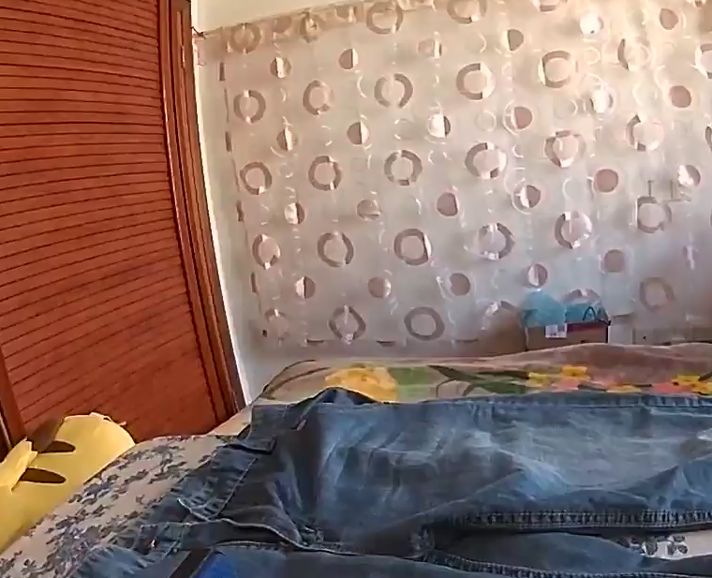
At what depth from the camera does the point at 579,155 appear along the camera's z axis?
198.2cm

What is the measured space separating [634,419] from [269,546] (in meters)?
0.303

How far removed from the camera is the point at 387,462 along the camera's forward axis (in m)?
0.398

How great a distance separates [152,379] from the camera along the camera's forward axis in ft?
4.380

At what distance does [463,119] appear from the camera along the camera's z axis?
210.1 cm

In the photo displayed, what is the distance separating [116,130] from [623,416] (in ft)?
4.199

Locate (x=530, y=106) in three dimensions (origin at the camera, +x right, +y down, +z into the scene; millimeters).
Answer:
(611, -696, 2014)

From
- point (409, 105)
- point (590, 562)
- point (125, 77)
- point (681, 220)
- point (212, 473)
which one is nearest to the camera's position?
point (590, 562)

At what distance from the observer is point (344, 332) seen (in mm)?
2385

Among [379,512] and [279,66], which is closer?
[379,512]

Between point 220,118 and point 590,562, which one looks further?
point 220,118

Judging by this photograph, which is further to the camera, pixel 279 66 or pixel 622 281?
pixel 279 66

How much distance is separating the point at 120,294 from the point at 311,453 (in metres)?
0.995

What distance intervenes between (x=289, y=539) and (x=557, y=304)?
1885 millimetres

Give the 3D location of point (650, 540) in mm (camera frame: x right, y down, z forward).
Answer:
(173, 147, 288)

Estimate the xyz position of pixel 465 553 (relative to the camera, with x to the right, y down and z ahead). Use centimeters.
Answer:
(6.0, 15.2, 30.6)

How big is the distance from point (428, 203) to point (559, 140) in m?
0.546

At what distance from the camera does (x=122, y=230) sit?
1.298 meters

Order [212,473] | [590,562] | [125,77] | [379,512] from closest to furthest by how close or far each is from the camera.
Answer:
[590,562]
[379,512]
[212,473]
[125,77]

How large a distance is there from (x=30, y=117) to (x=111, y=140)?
0.857ft

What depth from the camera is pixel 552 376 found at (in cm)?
129.2

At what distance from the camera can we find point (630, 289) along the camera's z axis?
6.481 ft

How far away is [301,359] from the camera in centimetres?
247.6
